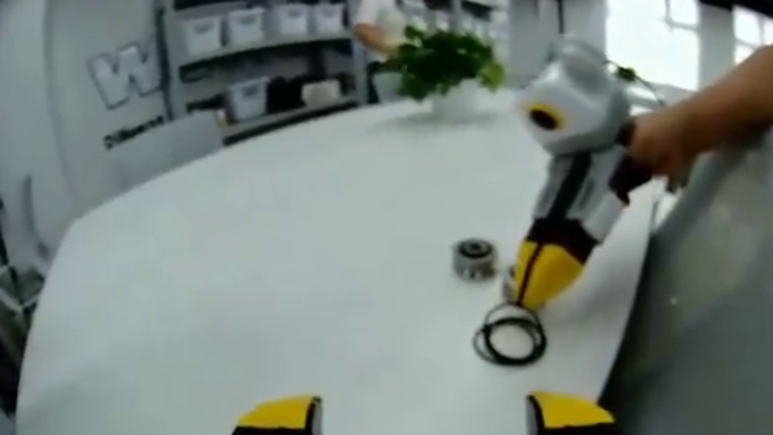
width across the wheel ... 38 millimetres.
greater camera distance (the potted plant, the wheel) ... The potted plant.
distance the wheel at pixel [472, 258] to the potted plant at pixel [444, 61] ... 743 millimetres.
